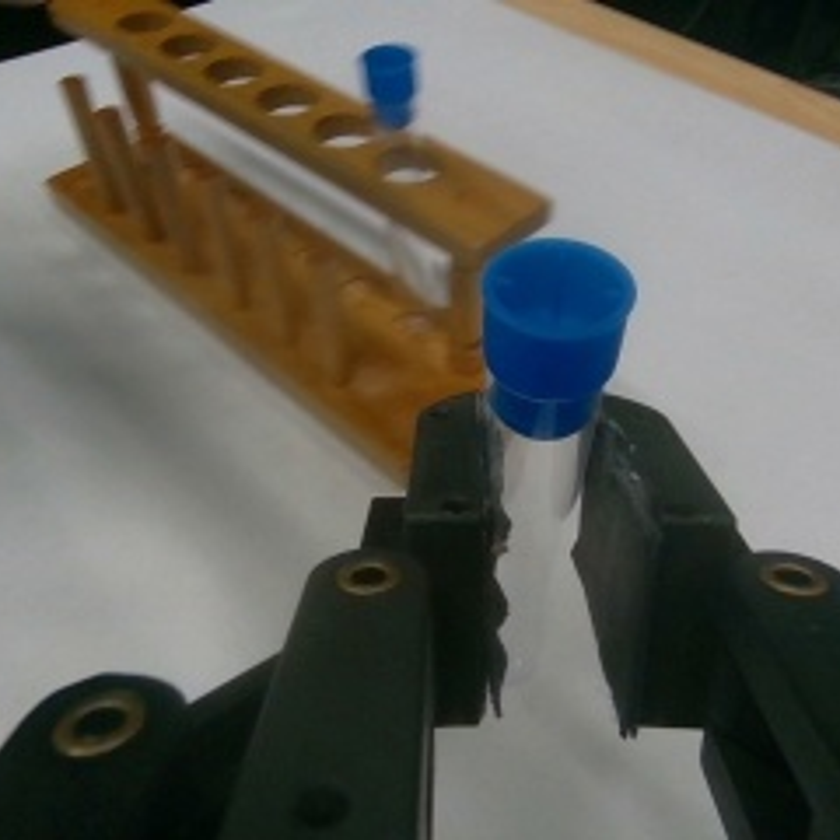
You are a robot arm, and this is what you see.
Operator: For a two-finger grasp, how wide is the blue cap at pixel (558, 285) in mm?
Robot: 12 millimeters
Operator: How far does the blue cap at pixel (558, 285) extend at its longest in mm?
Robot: 20 millimeters
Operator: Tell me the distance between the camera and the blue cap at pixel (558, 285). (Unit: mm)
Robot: 68 millimeters
